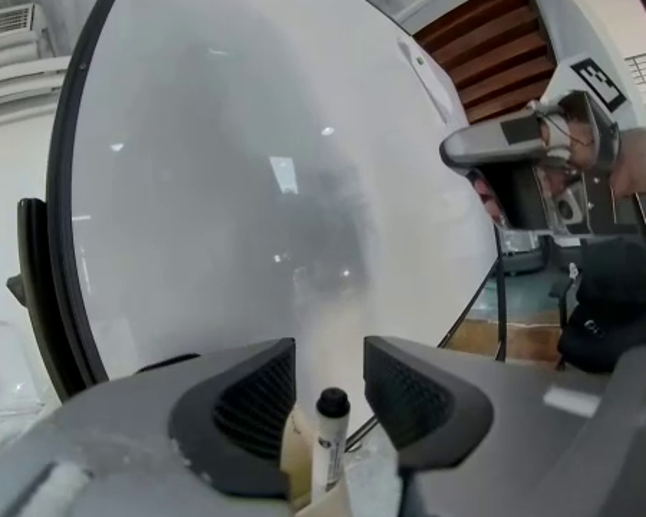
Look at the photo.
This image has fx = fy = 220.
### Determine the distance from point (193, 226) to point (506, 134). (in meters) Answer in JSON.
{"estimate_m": 0.258}

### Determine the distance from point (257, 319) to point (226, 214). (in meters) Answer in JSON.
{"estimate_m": 0.093}

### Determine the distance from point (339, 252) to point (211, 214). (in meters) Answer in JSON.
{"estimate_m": 0.141}

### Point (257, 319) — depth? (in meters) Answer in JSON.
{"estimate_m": 0.182}

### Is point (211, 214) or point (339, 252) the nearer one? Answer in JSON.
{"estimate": "point (211, 214)"}

